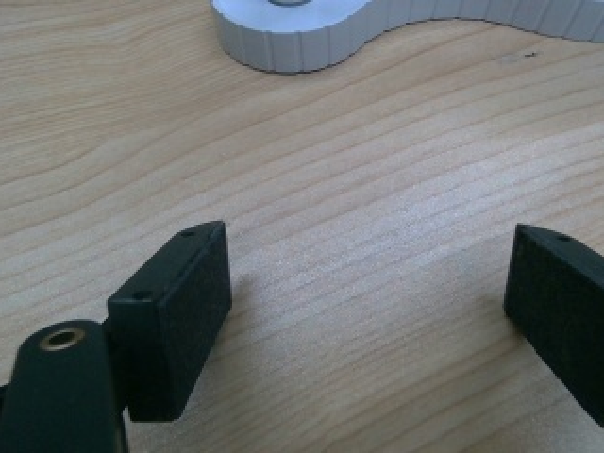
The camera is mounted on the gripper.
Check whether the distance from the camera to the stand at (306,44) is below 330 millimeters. yep
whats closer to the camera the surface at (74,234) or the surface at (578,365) the surface at (578,365)
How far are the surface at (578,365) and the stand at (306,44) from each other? 120 millimeters
